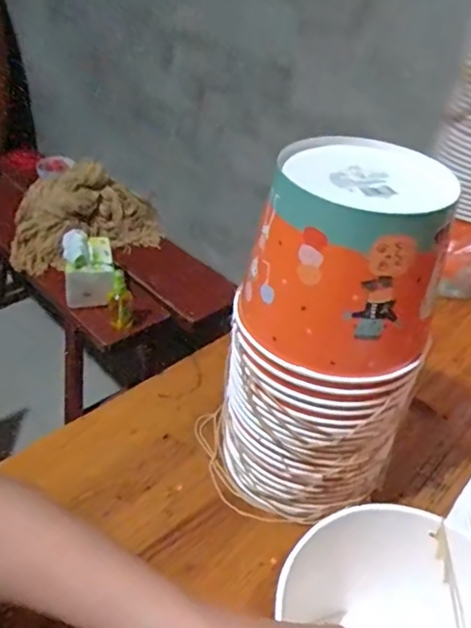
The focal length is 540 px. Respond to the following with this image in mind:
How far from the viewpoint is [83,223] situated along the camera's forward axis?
1.21m

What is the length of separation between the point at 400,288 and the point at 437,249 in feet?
0.12

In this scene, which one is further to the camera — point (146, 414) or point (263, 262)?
point (146, 414)

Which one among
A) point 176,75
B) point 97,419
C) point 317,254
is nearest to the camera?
point 317,254

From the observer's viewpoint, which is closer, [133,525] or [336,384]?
[336,384]

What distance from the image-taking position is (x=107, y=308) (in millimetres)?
1027

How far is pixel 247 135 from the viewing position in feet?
4.64

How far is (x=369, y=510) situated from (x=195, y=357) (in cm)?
34.8

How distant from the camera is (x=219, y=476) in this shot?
1.801 ft

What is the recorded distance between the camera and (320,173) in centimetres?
40.3

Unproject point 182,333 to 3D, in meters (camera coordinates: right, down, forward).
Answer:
(-0.112, 0.041, 1.142)

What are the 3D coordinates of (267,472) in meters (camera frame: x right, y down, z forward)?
(0.030, 0.146, 0.496)

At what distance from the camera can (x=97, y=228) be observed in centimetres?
125.0

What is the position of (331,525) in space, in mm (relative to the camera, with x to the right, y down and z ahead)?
(67, 148, 375)

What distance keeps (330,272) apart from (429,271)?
73 millimetres

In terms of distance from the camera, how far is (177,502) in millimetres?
520

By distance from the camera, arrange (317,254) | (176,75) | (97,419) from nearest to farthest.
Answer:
(317,254) → (97,419) → (176,75)

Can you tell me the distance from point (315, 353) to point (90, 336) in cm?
74.2

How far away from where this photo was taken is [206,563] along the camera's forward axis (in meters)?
0.47

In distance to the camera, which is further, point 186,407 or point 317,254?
point 186,407

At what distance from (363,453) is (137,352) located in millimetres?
729

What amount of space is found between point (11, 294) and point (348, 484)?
1517 millimetres

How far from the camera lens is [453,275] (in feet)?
2.63
